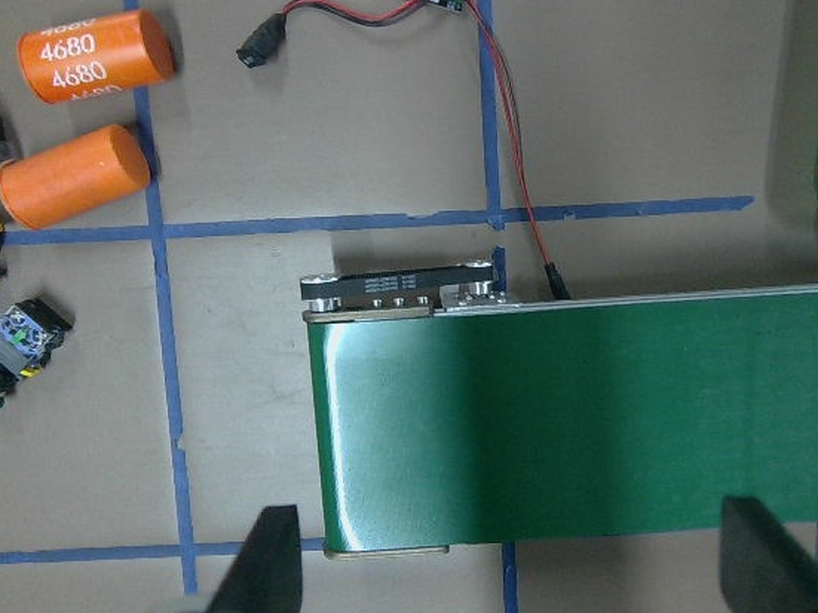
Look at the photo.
For the next grasp on the plain orange cylinder seen at (95,169), shift left or shift right? The plain orange cylinder seen at (95,169)? left.
What depth does the camera see the plain orange cylinder seen at (95,169) at? That's 44.2 centimeters.
